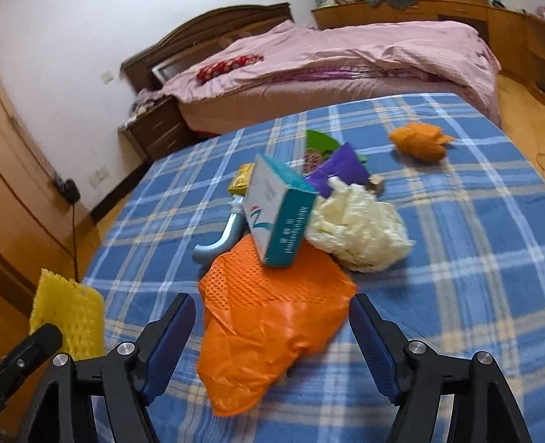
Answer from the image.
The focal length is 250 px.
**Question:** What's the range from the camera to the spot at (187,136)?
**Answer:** 69.7 inches.

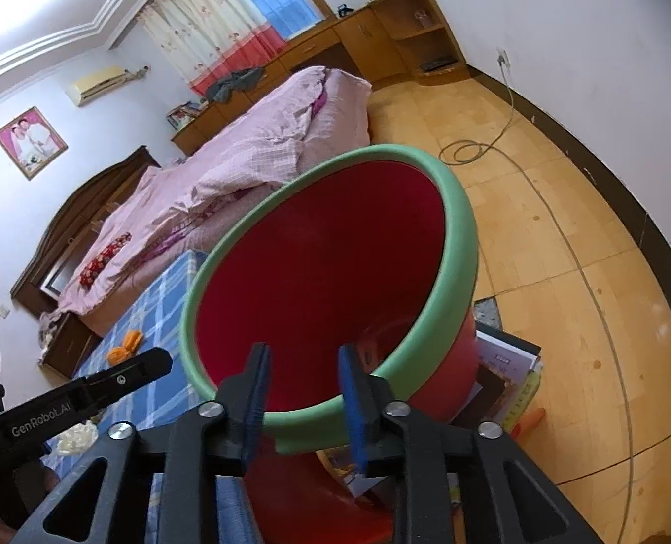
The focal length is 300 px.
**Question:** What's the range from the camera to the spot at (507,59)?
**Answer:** 38.7 inches.

